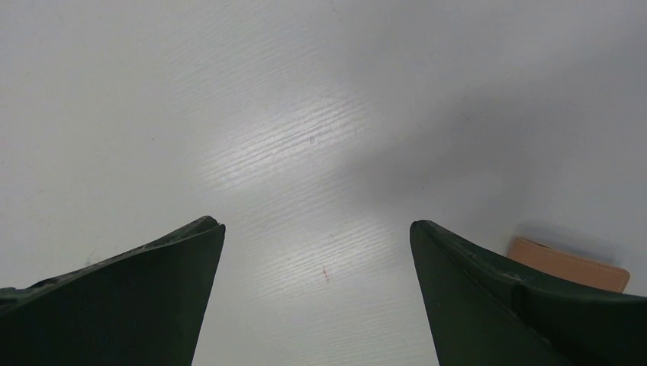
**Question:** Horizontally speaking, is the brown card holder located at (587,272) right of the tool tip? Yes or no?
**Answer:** Yes

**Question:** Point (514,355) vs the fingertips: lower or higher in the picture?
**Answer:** Lower

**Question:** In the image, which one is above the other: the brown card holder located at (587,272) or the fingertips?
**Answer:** The fingertips

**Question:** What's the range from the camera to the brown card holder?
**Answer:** 9 inches

